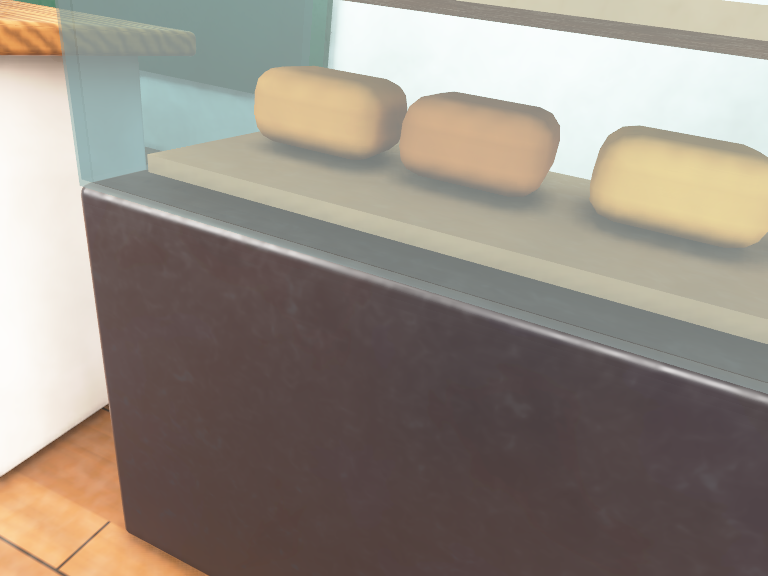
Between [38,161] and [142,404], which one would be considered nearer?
[142,404]

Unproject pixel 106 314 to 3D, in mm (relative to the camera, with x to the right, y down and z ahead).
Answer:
(-502, 48, 940)

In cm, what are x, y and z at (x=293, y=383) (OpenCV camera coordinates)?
(-14.4, 15.2, 82.5)

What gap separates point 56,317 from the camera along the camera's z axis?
132.6 centimetres

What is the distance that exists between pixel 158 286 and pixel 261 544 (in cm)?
55.1

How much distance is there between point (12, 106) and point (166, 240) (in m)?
0.591

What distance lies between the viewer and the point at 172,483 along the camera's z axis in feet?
3.492

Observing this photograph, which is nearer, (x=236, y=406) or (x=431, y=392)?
(x=431, y=392)

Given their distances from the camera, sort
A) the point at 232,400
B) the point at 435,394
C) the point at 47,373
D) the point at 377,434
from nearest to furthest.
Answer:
the point at 435,394 < the point at 377,434 < the point at 232,400 < the point at 47,373

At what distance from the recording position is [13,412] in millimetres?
1289

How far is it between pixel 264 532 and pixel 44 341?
0.775 metres

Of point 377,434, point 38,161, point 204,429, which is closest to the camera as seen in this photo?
point 377,434

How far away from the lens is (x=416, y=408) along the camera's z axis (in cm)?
75.0

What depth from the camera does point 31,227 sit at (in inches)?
47.03

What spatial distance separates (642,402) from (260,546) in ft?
2.574

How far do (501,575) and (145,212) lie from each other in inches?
31.20

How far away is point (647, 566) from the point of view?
70.1 cm

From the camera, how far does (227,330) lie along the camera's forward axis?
2.746 feet

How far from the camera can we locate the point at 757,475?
59.7cm

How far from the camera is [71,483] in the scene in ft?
4.360

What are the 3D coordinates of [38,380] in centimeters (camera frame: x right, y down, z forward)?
(-88.4, 23.7, 133.0)

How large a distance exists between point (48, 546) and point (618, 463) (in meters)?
1.229

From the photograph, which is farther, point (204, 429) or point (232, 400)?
point (204, 429)
